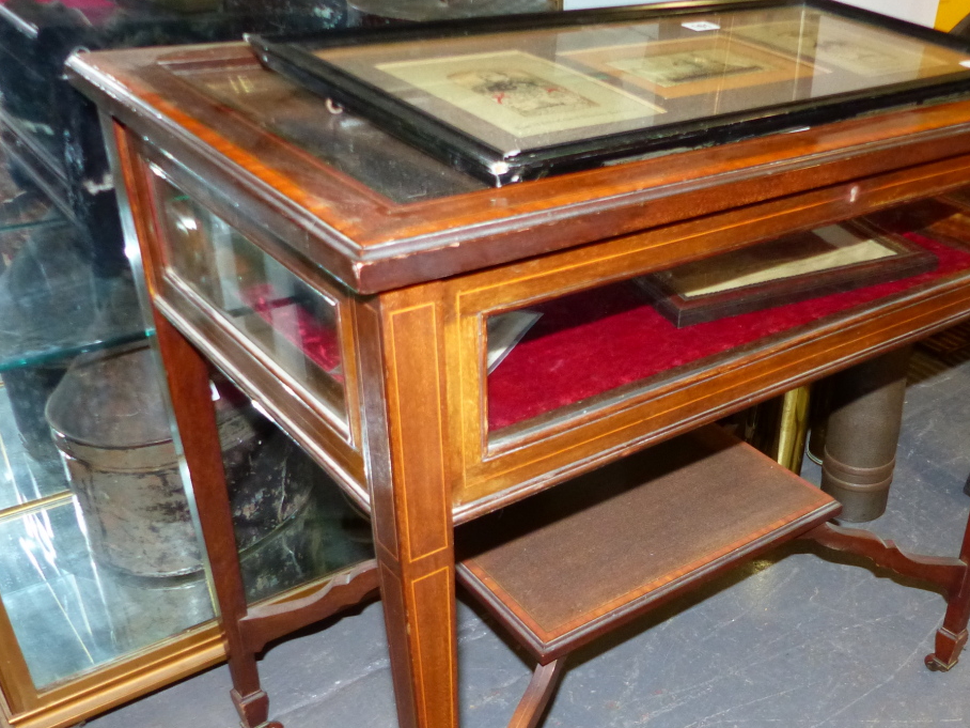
Okay, the glass side panel at <748, 298> versus point <814, 696>: which one's closer to the camera?
Answer:
The glass side panel at <748, 298>.
how far away is the black picture frame at <618, 142> from the glass side panel at <748, 298>
Round it. Write numbers in words.
Answer:
Thirty-four centimetres.
Does the camera see the wooden table top at <519, 211> from a shorter distance than the framed print at <631, 77>? Yes or no?
Answer:
Yes.
What's the depth to the black picture frame at <618, 142>? Round it. Write numbers in words.
Answer:
One hundred twenty-eight centimetres.
Please tell me the depth of the brass cylinder as seen from the camera. Round it. Write numbers in words.
Answer:
Two hundred thirty-seven centimetres.
At what distance from the camera does point <472, 493> appear? Round it. Write numbers in words.
Answer:
One hundred thirty-one centimetres.
I want to know how far point <960, 288> is from the camera. Round it. Write numbers in words.
Answer:
One hundred sixty-eight centimetres.
